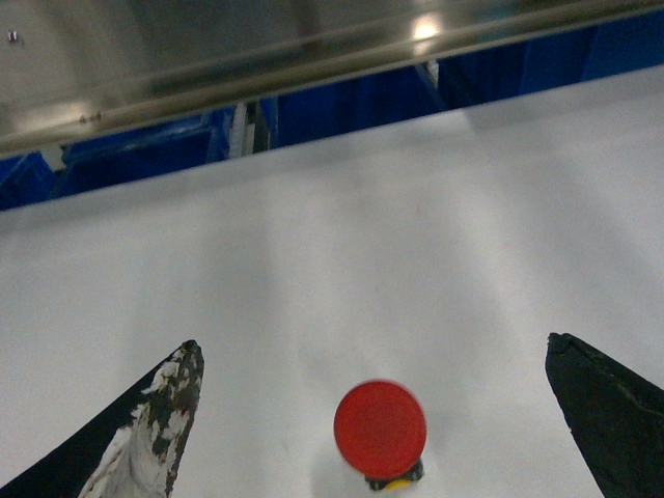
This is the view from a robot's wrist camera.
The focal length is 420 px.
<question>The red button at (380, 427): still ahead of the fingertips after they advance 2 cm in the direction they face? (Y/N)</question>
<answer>Y.</answer>
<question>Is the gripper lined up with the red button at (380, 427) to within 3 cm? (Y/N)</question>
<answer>N.</answer>
